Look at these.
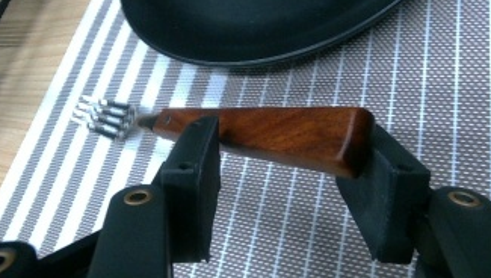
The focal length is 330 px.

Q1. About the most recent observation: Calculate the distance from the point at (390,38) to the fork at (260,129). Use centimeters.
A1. In the real scene, the point at (390,38) and the fork at (260,129) are separated by 10.5 cm, point to point.

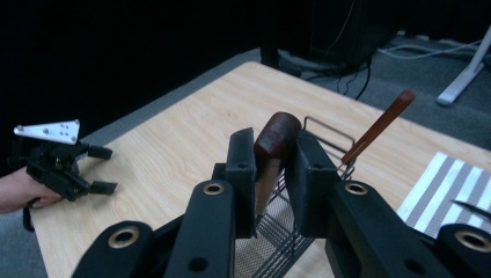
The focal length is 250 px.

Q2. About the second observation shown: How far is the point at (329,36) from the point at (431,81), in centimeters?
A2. From the point at (329,36) to the point at (431,81) it is 69.2 cm.

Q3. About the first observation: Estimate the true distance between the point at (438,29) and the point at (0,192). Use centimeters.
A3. The direct distance between the point at (438,29) and the point at (0,192) works out to 28.4 cm.

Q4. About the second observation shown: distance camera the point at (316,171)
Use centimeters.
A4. The point at (316,171) has a depth from the camera of 7.4 cm.

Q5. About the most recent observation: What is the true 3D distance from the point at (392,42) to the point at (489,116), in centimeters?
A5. Between the point at (392,42) and the point at (489,116), the distance is 93.2 cm.

